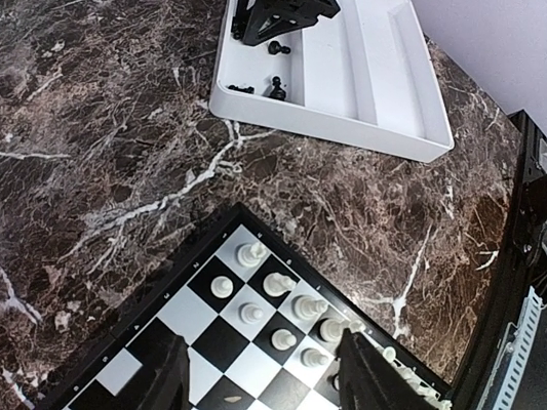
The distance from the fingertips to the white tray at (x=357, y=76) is 36 centimetres.
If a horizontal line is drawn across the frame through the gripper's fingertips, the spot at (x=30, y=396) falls below it.
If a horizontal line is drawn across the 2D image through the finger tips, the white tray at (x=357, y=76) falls above it.
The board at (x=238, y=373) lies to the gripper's left.
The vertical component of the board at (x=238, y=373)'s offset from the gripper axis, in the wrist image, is 14 centimetres down.
